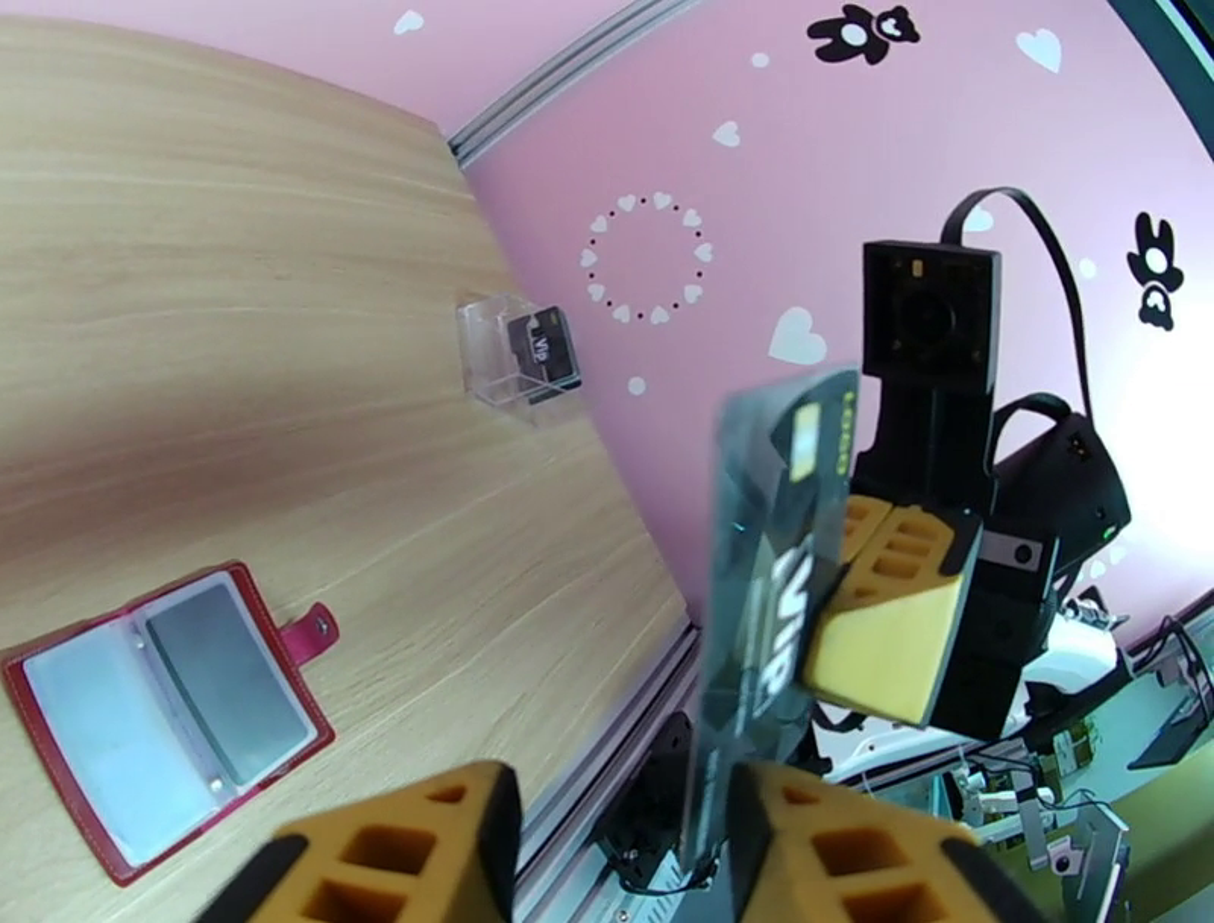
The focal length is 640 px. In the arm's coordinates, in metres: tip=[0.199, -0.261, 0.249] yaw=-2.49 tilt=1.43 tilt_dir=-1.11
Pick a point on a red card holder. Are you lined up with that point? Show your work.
Red card holder: at (144, 655)
Going straight down, the gripper lands at: (179, 841)
Offset right in the picture: about -0.043 m
Offset up in the picture: about 0.073 m
Picture right, in the arm's axes = (cos(yaw), sin(yaw)) = (cos(-2.49), sin(-2.49)) = (-0.795, -0.606)
Picture up, in the arm's axes = (-sin(yaw), cos(yaw)) = (0.606, -0.795)
Move = offset right * picture right + offset up * picture up = -0.043 * (-0.795, -0.606) + 0.073 * (0.606, -0.795) = (0.078, -0.032) m
Goal = tip + move = (0.199, -0.261) + (0.078, -0.032) = (0.277, -0.293) m
Length of the move = sqrt(0.078^2 + (-0.032)^2) = 0.084 m
Lined up (within 0.02 m)? 0.084 >= 0.02, so no
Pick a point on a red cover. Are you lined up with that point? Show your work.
Red cover: at (310, 636)
Going straight down, the gripper lands at: (179, 841)
Offset right in the picture: about 0.033 m
Offset up in the picture: about 0.131 m
Picture right, in the arm's axes = (cos(yaw), sin(yaw)) = (cos(-2.49), sin(-2.49)) = (-0.795, -0.606)
Picture up, in the arm's axes = (-sin(yaw), cos(yaw)) = (0.606, -0.795)
Move = offset right * picture right + offset up * picture up = 0.033 * (-0.795, -0.606) + 0.131 * (0.606, -0.795) = (0.053, -0.124) m
Goal = tip + move = (0.199, -0.261) + (0.053, -0.124) = (0.252, -0.385) m
Length of the move = sqrt(0.053^2 + (-0.124)^2) = 0.135 m
Lined up (within 0.02 m)? 0.135 >= 0.02, so no
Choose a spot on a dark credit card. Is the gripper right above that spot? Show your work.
Dark credit card: at (782, 434)
Going straight down, the gripper lands at: (179, 841)
Offset right in the picture: about -0.022 m, after correcting for the viewing angle (in raw pixels, the point is right of the landing spot)
Offset up in the picture: about 0.032 m
Picture right, in the arm's axes = (cos(yaw), sin(yaw)) = (cos(-2.49), sin(-2.49)) = (-0.795, -0.606)
Picture up, in the arm's axes = (-sin(yaw), cos(yaw)) = (0.606, -0.795)
Move = offset right * picture right + offset up * picture up = -0.022 * (-0.795, -0.606) + 0.032 * (0.606, -0.795) = (0.037, -0.012) m
Goal = tip + move = (0.199, -0.261) + (0.037, -0.012) = (0.236, -0.273) m
Length of the move = sqrt(0.037^2 + (-0.012)^2) = 0.039 m
Lined up (within 0.02 m)? 0.039 >= 0.02, so no
